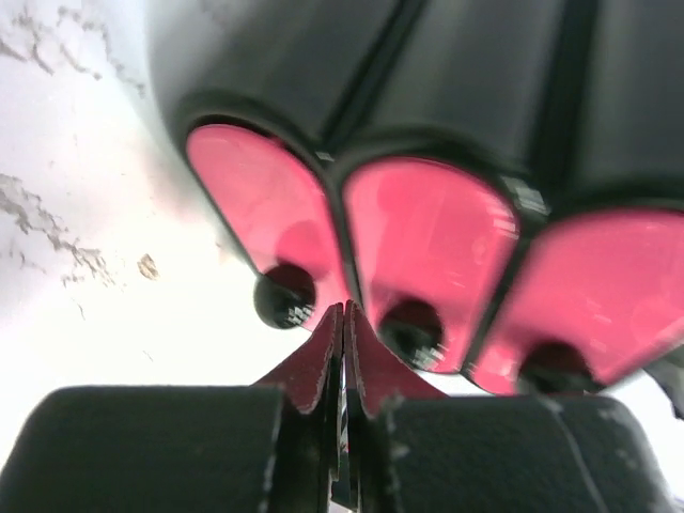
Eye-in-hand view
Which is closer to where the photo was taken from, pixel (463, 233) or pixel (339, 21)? pixel (463, 233)
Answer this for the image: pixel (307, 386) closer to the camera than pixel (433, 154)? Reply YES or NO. YES
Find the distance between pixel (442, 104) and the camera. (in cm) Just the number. 11.2
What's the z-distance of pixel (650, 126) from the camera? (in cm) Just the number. 10.2
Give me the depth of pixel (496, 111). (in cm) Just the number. 11.3
